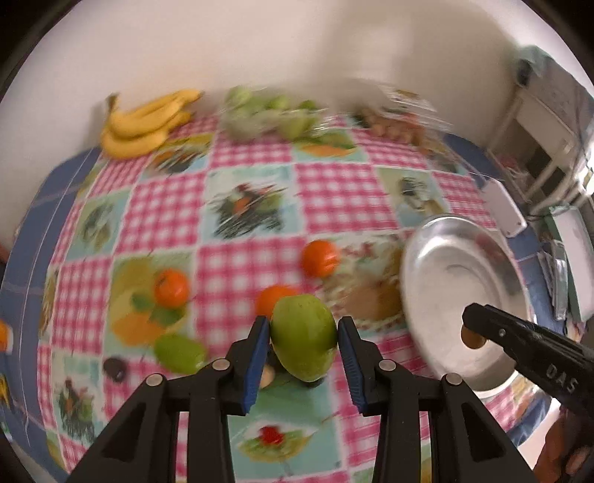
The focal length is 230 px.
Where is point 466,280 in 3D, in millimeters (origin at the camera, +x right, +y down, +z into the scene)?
(218, 26, 242)

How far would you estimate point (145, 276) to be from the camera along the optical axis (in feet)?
0.683

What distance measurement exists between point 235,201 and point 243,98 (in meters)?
0.205

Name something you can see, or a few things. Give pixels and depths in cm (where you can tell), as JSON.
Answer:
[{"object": "dark fruit", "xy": [115, 368]}, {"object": "green mango-like fruit", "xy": [303, 346], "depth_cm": 11.0}, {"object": "kiwi", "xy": [470, 338], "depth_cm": 12.0}]

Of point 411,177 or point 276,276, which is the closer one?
point 276,276

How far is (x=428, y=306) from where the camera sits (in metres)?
0.221

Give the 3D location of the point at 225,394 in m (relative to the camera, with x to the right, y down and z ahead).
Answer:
(-0.026, 0.045, 0.065)

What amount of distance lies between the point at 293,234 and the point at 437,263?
7.10 inches

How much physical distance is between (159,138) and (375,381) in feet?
1.424

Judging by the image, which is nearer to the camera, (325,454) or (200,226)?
(325,454)

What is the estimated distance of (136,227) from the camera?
235 mm

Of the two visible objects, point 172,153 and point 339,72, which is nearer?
point 172,153

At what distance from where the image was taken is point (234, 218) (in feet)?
0.827

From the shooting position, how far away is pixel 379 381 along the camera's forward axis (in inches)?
2.83

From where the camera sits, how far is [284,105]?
0.338m

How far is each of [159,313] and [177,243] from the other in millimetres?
81

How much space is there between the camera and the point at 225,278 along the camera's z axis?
0.218m

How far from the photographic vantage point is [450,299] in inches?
8.99
